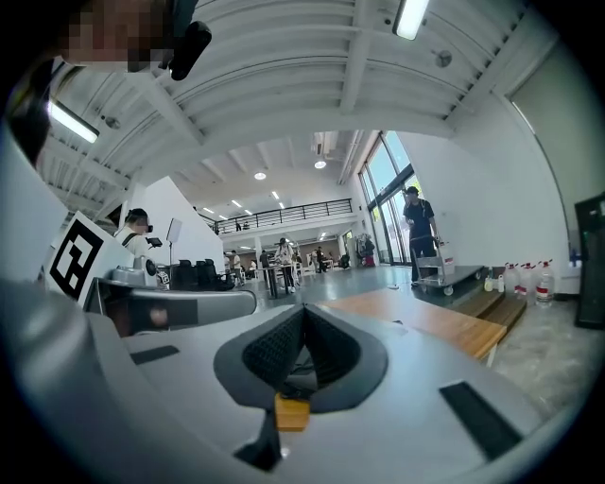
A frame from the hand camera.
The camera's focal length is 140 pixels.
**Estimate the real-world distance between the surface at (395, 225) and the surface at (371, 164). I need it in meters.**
2.657

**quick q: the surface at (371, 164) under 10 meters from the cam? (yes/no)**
yes

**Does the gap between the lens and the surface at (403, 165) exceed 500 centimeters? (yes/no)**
no

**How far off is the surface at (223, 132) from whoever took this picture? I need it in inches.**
57.3

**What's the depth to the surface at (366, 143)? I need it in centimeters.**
429.6

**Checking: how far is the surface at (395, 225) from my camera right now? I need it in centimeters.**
434.0

